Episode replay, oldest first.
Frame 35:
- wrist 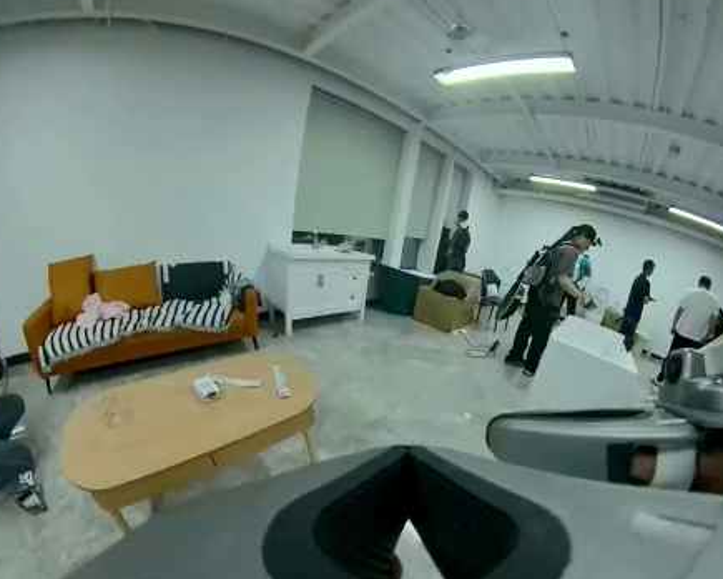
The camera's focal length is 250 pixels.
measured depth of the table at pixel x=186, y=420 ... 0.72 metres
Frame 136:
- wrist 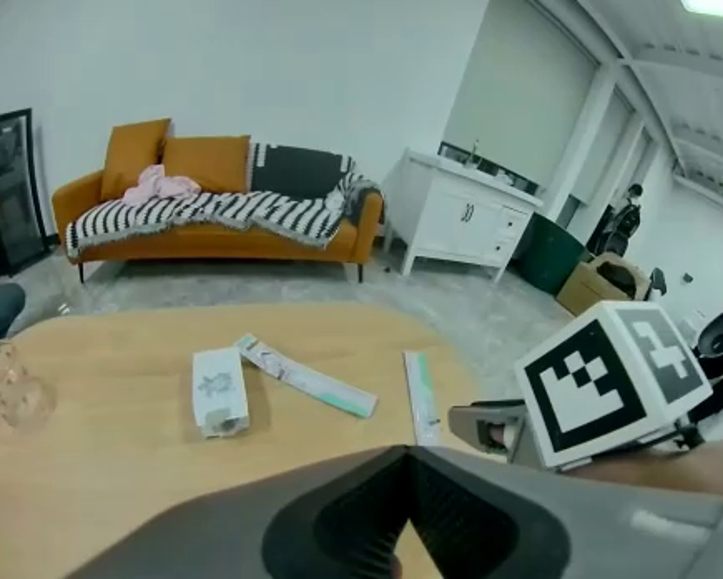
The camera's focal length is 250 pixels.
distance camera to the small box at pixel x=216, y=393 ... 0.28 metres
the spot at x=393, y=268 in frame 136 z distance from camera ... 1.79 metres
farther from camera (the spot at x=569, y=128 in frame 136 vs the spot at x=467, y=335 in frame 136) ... the spot at x=569, y=128 in frame 136
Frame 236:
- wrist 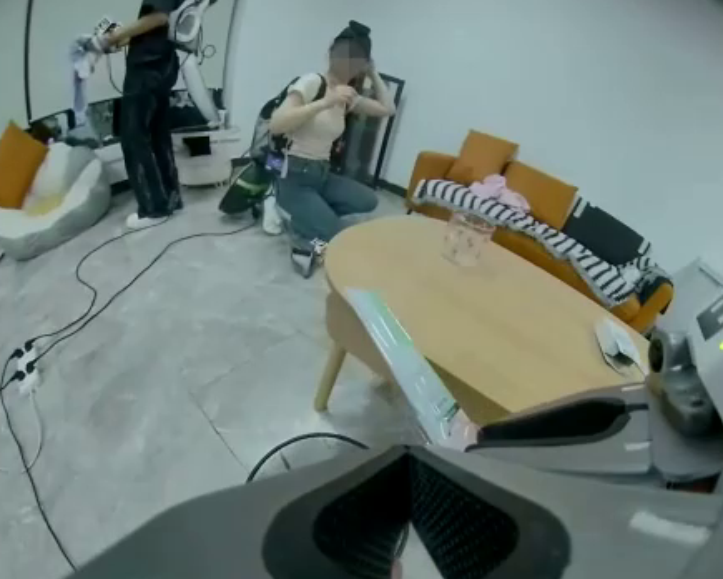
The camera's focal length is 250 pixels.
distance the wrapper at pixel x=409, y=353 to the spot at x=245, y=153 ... 3.03 metres
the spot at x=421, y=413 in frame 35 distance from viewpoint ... 1.49 metres
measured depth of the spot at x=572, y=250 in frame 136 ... 1.78 metres
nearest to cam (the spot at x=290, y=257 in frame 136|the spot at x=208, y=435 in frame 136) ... the spot at x=208, y=435 in frame 136
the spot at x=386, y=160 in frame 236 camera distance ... 2.42 metres
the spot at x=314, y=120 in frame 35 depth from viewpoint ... 2.60 metres
